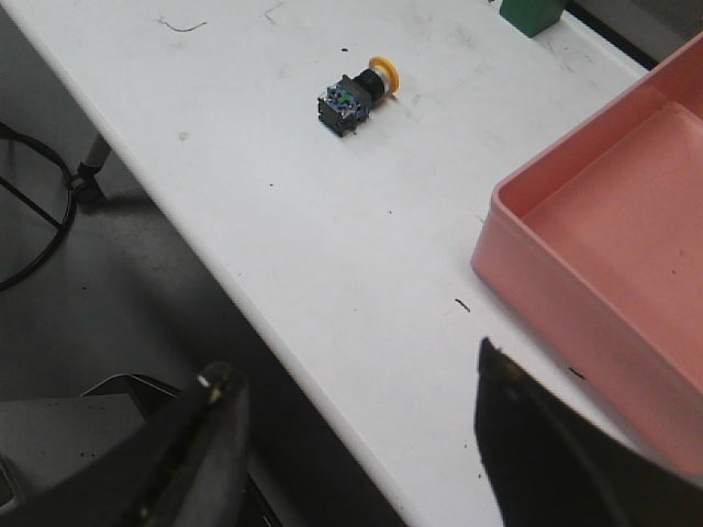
Quick check: how far is pixel (159,184) from pixel (544,211), in mm? Answer: Straight line: 332 millimetres.
Pixel (544,211) farther than pixel (134,446) by, in mm? Answer: by 393 millimetres
Looking at this photo, what's the depth of pixel (502,459), in mm? Answer: It's roughly 98 millimetres from the lens.
What depth does the camera see pixel (102,41) at, in mm? Answer: Close to 530 millimetres.
Estimate the distance from the camera to pixel (319,138). (in mm) Answer: Depth: 499 millimetres.
Looking at this photo, what's the depth of pixel (494,233), in mm? Answer: Close to 382 millimetres.
